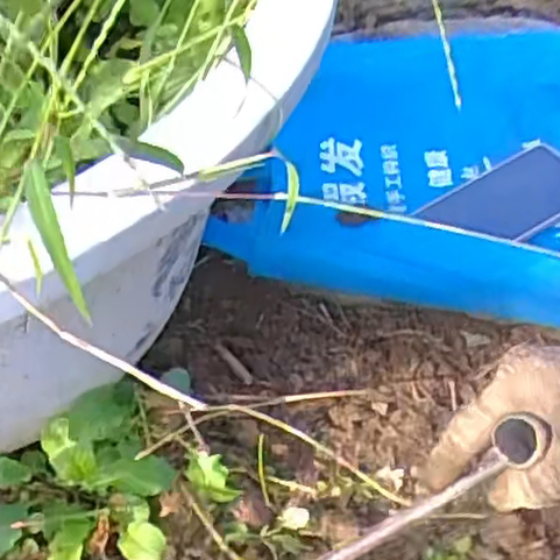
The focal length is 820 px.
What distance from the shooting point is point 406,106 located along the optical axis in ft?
2.64

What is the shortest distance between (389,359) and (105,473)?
27.1 centimetres

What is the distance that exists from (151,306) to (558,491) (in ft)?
0.89

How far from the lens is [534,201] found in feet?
2.50

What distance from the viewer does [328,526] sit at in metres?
0.59

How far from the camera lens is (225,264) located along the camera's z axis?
739mm

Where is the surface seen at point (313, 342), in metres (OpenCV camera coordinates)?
(0.028, 0.055, 0.700)

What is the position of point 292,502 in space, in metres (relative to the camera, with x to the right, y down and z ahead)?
(0.010, 0.172, 0.621)

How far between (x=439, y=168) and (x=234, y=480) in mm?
370

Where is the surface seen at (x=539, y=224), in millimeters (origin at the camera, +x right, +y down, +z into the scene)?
(225, -46, 745)

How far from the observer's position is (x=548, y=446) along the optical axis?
1.343 feet

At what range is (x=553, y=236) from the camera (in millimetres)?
721

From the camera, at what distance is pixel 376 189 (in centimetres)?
78.3

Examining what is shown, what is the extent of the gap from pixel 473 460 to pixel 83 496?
0.940ft

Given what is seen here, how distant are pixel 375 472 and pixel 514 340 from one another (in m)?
0.17

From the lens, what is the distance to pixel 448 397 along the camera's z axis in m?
0.69

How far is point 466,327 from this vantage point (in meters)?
0.71
